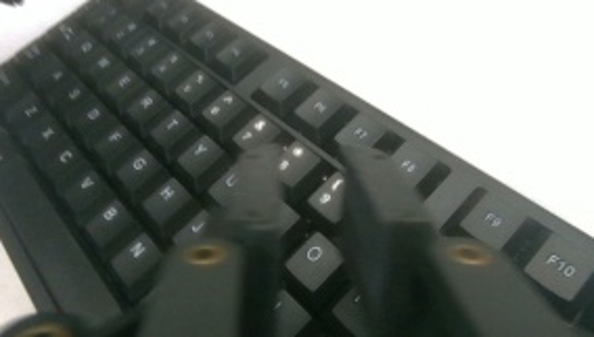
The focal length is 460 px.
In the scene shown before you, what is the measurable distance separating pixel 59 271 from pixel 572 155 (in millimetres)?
177

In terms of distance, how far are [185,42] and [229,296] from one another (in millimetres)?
160

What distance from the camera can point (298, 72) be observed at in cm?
17.2

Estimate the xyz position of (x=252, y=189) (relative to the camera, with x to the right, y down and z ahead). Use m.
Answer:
(-0.009, 0.004, 0.087)

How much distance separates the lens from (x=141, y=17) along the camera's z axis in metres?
0.216

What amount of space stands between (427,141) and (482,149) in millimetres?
32

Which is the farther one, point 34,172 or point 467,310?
point 34,172

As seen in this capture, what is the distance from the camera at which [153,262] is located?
140 mm

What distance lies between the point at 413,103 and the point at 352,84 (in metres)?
0.027

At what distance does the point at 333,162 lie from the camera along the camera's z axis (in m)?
0.151

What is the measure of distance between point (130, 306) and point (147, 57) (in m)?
0.107

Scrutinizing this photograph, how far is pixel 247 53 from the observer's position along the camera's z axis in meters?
0.182

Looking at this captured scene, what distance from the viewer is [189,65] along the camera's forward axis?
18.6cm

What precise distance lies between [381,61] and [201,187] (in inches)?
3.83

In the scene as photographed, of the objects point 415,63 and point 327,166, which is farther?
point 415,63

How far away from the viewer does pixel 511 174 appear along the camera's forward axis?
0.524 feet

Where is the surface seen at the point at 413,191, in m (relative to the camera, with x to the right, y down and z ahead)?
(0.021, 0.004, 0.084)

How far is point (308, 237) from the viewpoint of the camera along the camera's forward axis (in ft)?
0.449

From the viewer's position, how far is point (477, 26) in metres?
0.200

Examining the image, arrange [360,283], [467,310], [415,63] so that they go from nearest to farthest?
[467,310] < [360,283] < [415,63]

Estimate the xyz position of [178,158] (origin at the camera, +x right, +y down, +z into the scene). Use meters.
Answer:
(-0.042, -0.004, 0.160)

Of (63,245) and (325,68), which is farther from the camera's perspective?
(325,68)

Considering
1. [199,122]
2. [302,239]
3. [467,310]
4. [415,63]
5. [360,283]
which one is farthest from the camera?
[415,63]
